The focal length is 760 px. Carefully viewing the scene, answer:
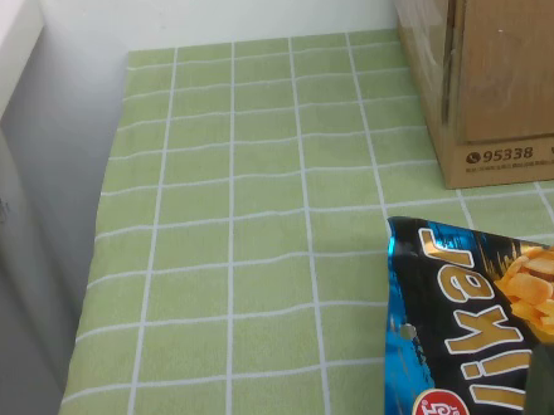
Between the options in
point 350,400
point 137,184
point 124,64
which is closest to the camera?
point 350,400

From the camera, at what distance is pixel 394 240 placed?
1.148 feet

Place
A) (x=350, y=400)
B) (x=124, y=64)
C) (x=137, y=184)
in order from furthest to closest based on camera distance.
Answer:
(x=124, y=64) > (x=137, y=184) > (x=350, y=400)

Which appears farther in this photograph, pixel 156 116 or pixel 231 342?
pixel 156 116

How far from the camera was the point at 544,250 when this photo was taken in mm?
340

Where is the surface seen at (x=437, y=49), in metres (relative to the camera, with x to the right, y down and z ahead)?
(0.092, -0.091, 0.439)

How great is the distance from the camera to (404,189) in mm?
460

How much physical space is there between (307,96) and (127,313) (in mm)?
225

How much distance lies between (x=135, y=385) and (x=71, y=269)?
43.4 centimetres

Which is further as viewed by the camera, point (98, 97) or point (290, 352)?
point (98, 97)

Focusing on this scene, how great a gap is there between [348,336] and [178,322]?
3.42 inches

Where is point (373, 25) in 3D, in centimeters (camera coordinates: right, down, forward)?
(7.7, -14.5, 60.9)

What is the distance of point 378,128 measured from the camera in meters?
0.509

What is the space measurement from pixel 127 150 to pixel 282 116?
0.108m

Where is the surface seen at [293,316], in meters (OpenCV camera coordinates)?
(0.009, 0.056, 0.388)

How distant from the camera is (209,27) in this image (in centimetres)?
60.9

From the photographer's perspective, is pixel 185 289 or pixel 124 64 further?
pixel 124 64

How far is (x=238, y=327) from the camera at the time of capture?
0.385 metres

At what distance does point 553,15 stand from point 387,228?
0.462 ft

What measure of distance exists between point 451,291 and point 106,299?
0.606 feet

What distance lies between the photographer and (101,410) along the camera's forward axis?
352 millimetres

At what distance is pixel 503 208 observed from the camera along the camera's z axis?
441 mm

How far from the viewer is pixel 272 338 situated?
0.378m
